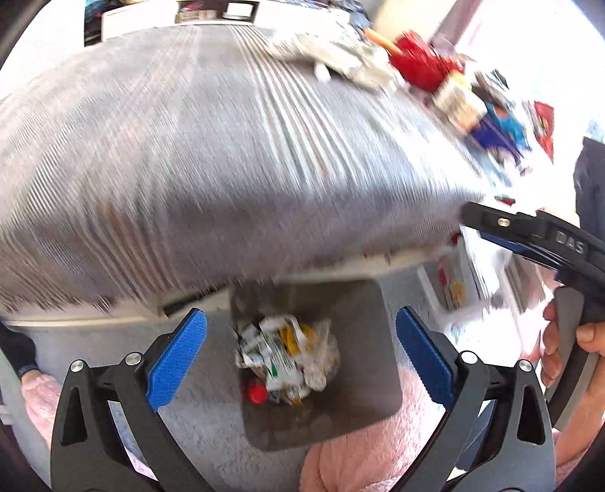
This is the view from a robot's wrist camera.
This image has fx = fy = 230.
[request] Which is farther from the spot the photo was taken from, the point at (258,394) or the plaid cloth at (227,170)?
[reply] The point at (258,394).
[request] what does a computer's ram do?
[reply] it temporarily holds the data and programs the computer is currently using.
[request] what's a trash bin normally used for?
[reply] it's used for holding rubbish until it gets thrown out.
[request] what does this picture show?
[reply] it shows a gripper with blue pads held over a grey bin of trash, next to a surface covered in a striped grey cloth.
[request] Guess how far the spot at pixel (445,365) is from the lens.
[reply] 2.4 in.
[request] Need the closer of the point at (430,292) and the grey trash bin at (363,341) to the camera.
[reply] The grey trash bin.
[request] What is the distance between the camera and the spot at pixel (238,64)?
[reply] 7.5 in.
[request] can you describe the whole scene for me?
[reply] a striped grey cloth with a fringed edge covers a wide surface, and assorted clutter is piled at its far right side. below it, a grey bin with some trash inside sits on the floor between someone's legs in fuzzy pink clothing. two black gripper fingers with blue pads reach in from the bottom, and a hand holds a black handle on the right.
